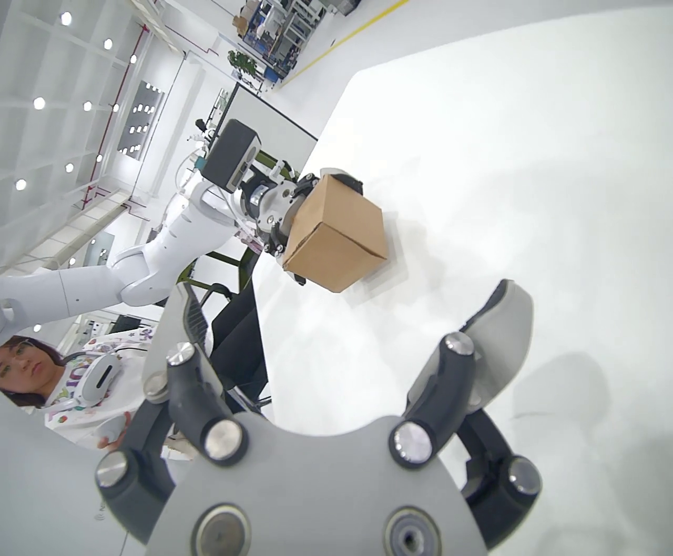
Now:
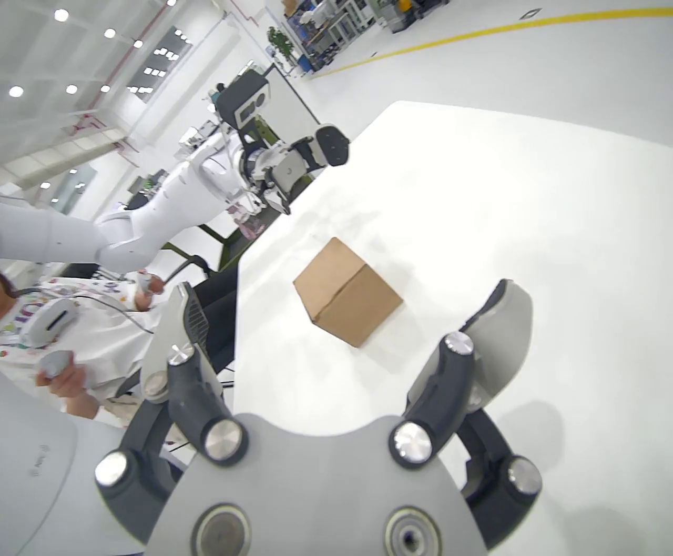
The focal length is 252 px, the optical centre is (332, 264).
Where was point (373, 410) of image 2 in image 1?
[398, 383]
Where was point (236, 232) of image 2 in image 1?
[247, 252]
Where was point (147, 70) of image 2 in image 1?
[131, 130]
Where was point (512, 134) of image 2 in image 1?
[472, 59]
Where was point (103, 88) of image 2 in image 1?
[98, 158]
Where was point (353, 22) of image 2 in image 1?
[304, 19]
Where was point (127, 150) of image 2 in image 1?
[135, 208]
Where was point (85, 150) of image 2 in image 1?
[98, 219]
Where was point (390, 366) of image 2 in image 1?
[404, 333]
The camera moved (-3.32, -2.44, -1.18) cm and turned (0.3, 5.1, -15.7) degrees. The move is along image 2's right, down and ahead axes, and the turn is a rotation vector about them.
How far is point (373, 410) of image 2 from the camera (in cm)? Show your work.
In image 1: (398, 383)
Lens distortion: small
Without the rotation = (398, 383) rotated by (-0.3, -5.1, 15.7) degrees = (341, 393)
Disparity in x = 341 - 373 = -32 px
Pixels from centre = 341 - 332 = 9 px
Depth = (focal length · move right - pixels from centre · move ahead) / disparity = (252 · (-3.32) - 9 · (-1.18)) / (-32) = (-836.64 - (-10.62)) / (-32) = -826.02 / (-32) = 25.8 cm
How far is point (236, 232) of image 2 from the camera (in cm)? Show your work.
In image 1: (247, 252)
Lens distortion: small
Without the rotation = (247, 252) rotated by (-0.3, -5.1, 15.7) degrees = (228, 226)
Disparity in x = 228 - 236 = -8 px, too small to triangulate
Depth by eye ≈ 126.4 cm
